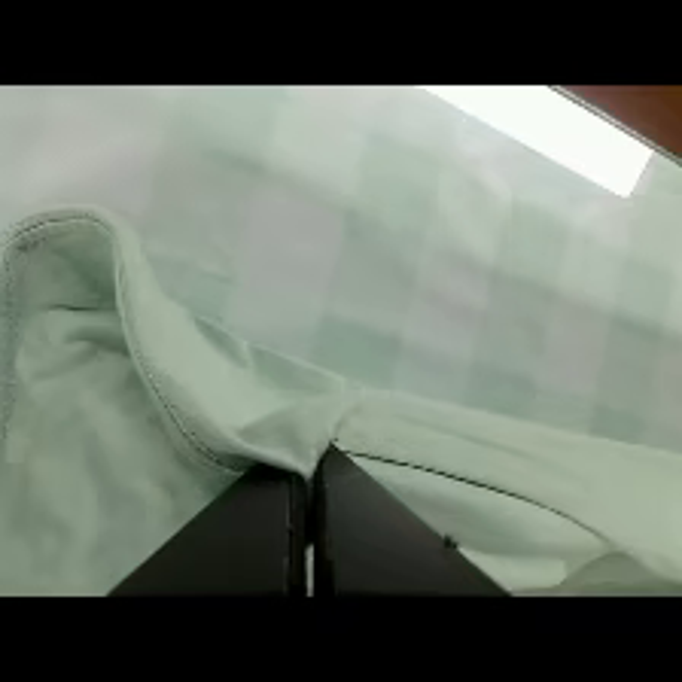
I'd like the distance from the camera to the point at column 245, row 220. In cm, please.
27.5

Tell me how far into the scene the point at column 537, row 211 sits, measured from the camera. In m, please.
0.337

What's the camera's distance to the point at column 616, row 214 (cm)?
36.0

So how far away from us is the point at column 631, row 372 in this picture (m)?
0.363

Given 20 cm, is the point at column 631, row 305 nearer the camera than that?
nope

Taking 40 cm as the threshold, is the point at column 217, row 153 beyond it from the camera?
nope

